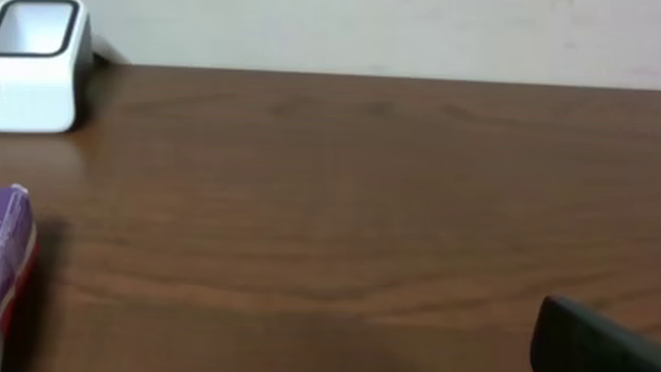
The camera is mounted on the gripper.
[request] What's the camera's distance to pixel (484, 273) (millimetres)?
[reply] 367 millimetres
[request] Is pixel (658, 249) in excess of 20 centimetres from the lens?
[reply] yes
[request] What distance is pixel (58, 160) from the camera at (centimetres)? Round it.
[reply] 42 centimetres
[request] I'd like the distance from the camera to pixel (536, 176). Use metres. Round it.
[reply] 0.47 metres
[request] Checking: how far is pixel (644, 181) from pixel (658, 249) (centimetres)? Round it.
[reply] 9 centimetres
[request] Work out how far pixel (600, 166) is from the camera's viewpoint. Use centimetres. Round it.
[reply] 49 centimetres
